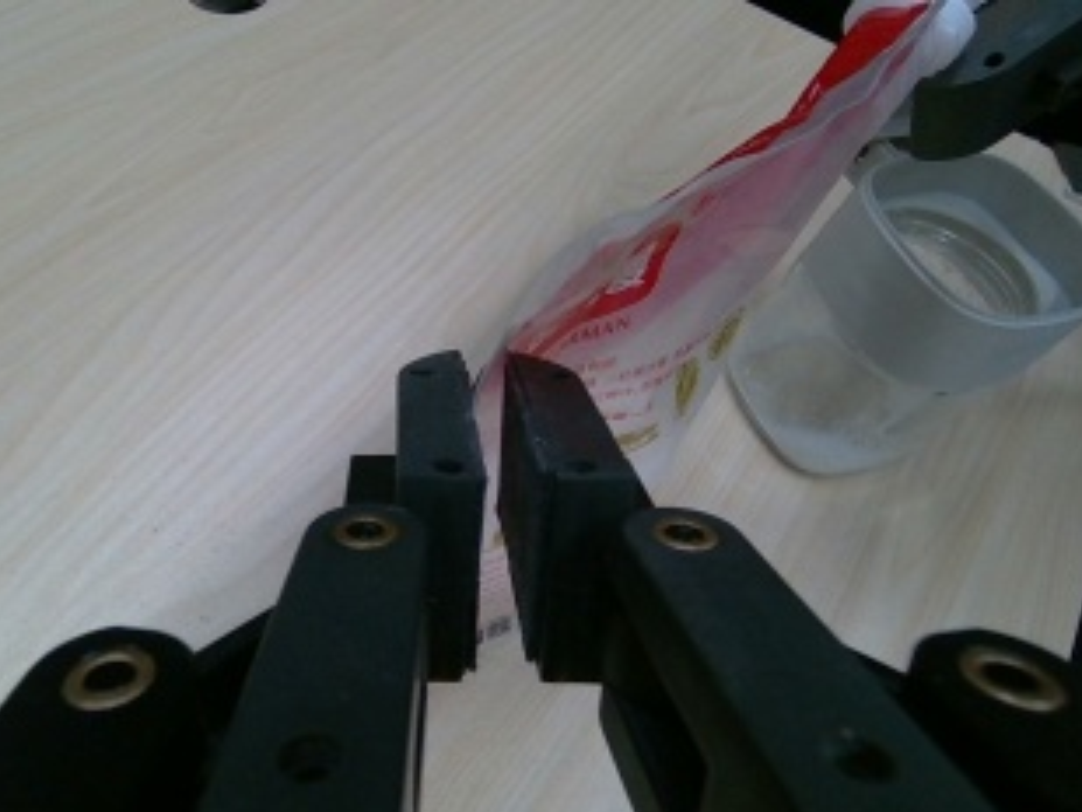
Prompt: i wonder if the cup is wider than 10 cm
(A) Yes (B) No
Response: B

Prompt: What's the z-distance of the cup from the camera?
(A) 13.3 cm (B) 3.2 cm (C) 6.6 cm (D) 27.0 cm
Response: D

